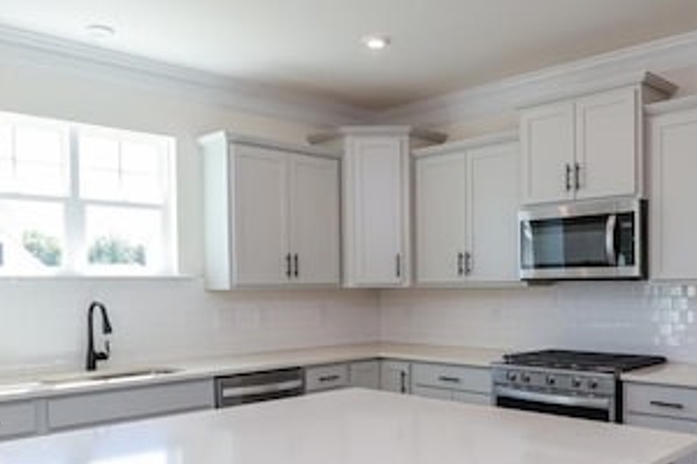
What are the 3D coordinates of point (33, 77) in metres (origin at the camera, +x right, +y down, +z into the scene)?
(-1.67, -0.80, 3.94)

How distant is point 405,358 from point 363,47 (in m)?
1.93

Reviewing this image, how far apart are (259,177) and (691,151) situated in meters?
2.55

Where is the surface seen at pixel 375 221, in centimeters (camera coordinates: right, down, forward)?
(20, -6, 492)

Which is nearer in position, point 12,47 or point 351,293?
point 12,47

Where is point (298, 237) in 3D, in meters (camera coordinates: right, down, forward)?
(-0.32, 0.06, 4.73)

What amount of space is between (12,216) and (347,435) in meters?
2.63

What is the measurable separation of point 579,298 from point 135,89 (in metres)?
2.99

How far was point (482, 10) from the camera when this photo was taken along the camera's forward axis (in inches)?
138

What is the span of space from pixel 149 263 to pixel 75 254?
1.55 ft

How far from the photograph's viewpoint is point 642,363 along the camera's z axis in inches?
141

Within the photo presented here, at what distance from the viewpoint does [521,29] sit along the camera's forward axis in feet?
12.3

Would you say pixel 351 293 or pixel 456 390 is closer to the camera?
pixel 456 390

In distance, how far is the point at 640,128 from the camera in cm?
365

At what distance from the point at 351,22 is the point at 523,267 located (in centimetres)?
170

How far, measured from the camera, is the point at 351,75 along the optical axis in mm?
4601

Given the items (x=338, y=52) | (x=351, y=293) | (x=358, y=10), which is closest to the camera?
(x=358, y=10)

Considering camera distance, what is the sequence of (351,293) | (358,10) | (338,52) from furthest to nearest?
(351,293)
(338,52)
(358,10)

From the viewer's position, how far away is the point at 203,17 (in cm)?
360

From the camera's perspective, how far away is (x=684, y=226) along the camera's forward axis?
352 centimetres

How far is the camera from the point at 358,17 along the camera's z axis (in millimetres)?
3599

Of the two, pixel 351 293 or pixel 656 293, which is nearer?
pixel 656 293

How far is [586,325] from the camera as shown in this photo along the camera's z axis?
13.8ft
